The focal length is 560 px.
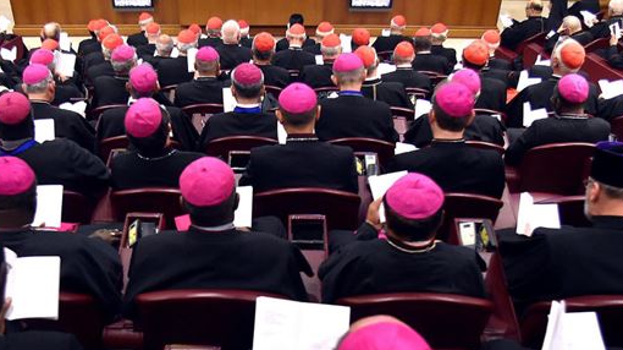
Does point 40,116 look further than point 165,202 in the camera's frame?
Yes

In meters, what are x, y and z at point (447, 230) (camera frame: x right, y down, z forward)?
(0.83, 0.34, 3.43)

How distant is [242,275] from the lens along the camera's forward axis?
2.40 m

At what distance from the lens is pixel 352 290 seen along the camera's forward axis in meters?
2.42

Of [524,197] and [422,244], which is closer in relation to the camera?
[422,244]

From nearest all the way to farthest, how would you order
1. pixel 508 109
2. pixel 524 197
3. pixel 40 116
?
1. pixel 524 197
2. pixel 40 116
3. pixel 508 109

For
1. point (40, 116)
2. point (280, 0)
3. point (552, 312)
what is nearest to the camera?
point (552, 312)

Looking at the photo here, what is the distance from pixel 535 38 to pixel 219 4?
5.28m

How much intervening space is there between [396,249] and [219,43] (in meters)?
5.30

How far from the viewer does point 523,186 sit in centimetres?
427

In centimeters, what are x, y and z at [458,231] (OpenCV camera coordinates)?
(78, 31, 300)

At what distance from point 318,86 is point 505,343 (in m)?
4.11

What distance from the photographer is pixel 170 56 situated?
22.0 feet

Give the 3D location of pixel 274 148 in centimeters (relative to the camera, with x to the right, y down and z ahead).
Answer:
(-24, -16, 349)

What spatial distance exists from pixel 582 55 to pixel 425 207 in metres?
3.95

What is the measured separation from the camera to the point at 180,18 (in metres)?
10.1

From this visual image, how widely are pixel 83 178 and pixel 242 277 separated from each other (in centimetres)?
177

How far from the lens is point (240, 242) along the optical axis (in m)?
2.42

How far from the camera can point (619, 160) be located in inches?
101

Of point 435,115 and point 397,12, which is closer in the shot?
point 435,115

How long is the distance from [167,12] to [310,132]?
7.38m

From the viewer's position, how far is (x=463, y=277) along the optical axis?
7.79 feet

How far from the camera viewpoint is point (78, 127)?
15.2ft
